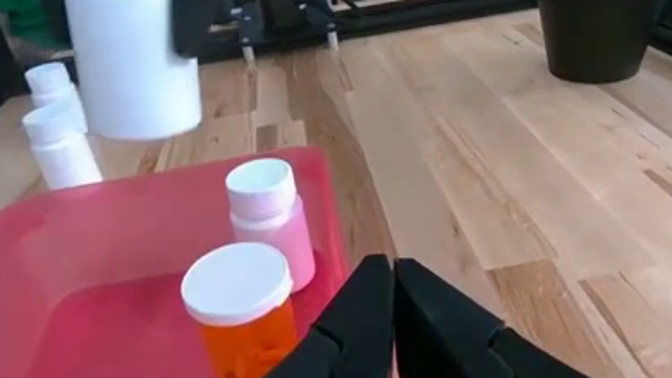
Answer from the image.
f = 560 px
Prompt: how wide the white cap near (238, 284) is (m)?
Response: Looks like 0.045 m.

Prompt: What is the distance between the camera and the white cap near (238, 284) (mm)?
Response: The camera is 231 mm from the white cap near (238, 284).

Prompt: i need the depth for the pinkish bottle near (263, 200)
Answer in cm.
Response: It's about 29.1 cm away.

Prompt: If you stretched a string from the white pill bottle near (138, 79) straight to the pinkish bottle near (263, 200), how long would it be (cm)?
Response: That's roughly 11.9 cm.

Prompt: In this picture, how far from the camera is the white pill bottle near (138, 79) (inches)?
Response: About 7.2 in from the camera.

